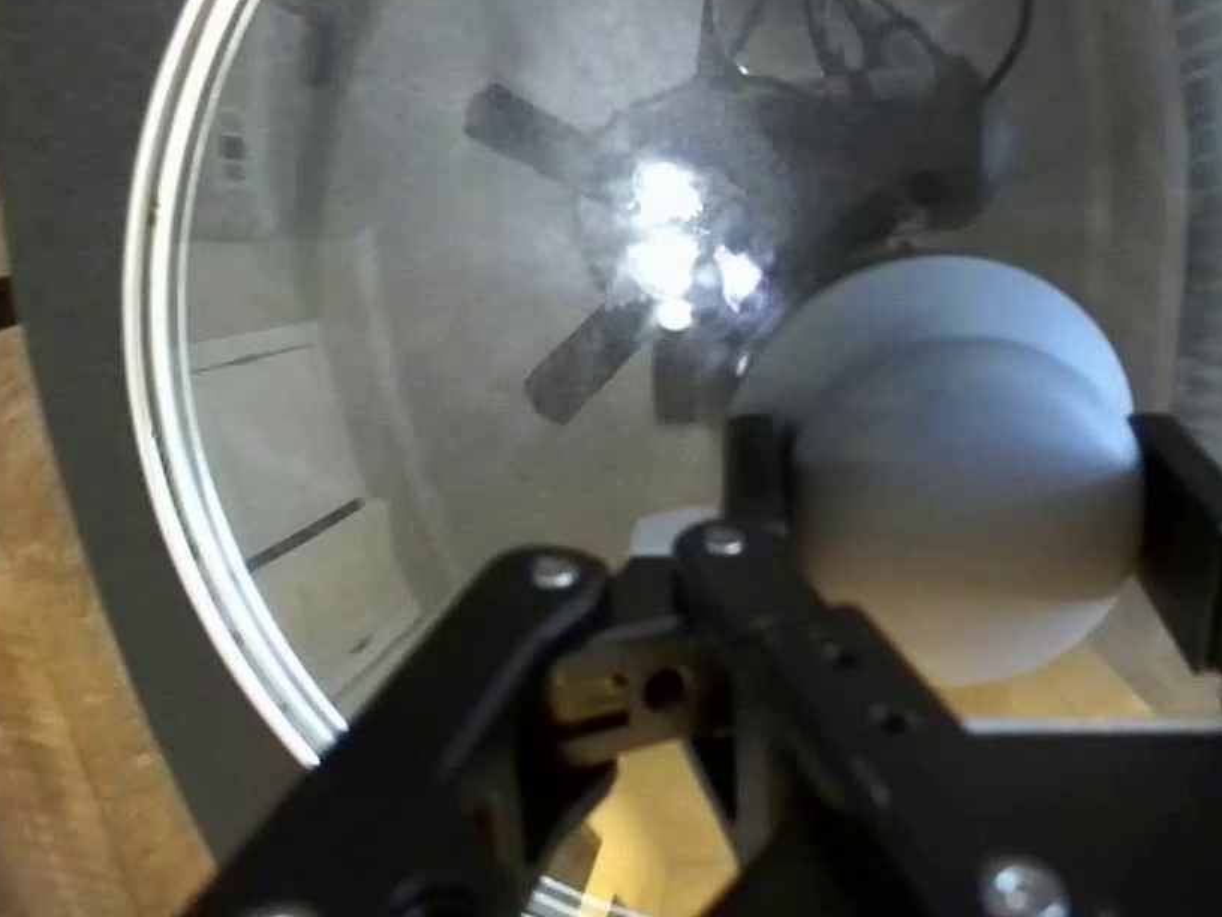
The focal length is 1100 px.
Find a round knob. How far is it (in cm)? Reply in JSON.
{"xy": [975, 514], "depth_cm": 14.7}
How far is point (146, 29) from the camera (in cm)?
22.7
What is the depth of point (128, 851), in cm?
127.8
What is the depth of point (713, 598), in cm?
11.3
